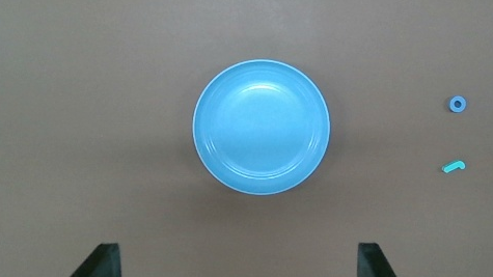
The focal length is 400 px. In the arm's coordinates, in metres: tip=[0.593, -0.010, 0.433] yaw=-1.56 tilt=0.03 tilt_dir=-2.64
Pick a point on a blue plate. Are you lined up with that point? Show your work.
Blue plate: pixel (261, 116)
Where the gripper would land: (254, 107)
Offset right in the picture ≈ 0.009 m
Offset up in the picture ≈ -0.014 m
Picture right, in the arm's axes = (cos(yaw), sin(yaw)) = (cos(-1.56), sin(-1.56)) = (0.011, -1.000)
Picture up, in the arm's axes = (-sin(yaw), cos(yaw)) = (1.000, 0.011)
Move = offset right × picture right + offset up × picture up = 0.009 × (0.011, -1.000) + (-0.014) × (1.000, 0.011) = (-0.014, -0.009) m
Target = tip + move = (0.593, -0.010) + (-0.014, -0.009) = (0.579, -0.019) m
Length of the move = √((-0.014)² + (-0.009)²) = 0.017 m
Lined up (within 0.02 m)? 0.017 < 0.02, so yes
